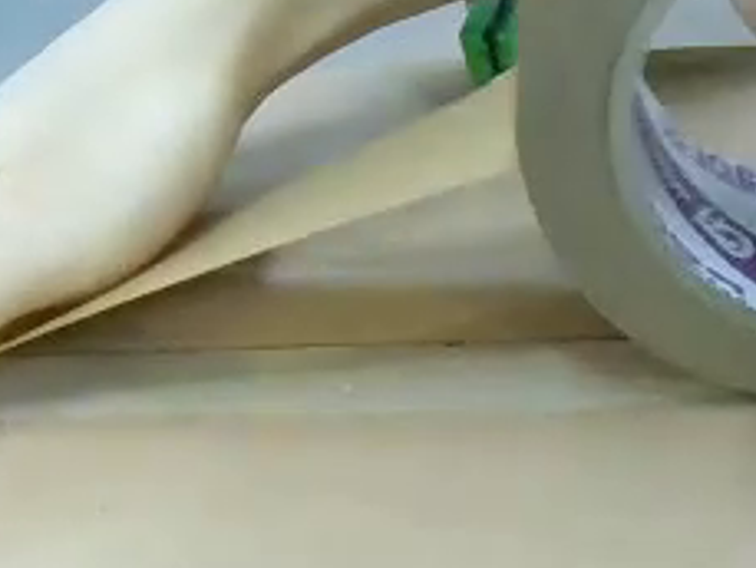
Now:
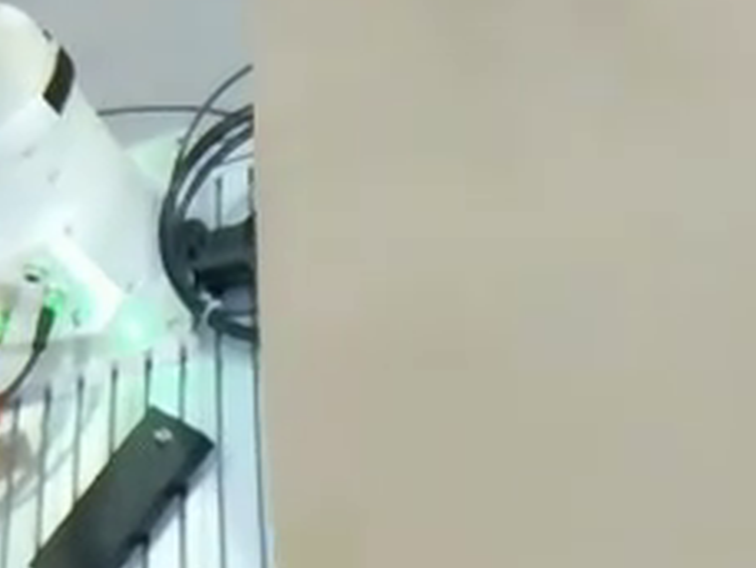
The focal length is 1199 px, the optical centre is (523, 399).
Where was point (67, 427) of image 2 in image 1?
out of view
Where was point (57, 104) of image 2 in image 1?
out of view
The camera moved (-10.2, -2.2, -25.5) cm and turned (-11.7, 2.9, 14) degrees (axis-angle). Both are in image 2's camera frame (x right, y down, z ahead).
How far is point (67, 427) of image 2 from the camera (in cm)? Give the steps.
Match in image 1: out of view, so can't triangulate
Depth by eye: about 87.1 cm
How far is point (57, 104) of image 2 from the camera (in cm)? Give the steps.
Match in image 1: out of view, so can't triangulate
Depth by eye: about 79.1 cm
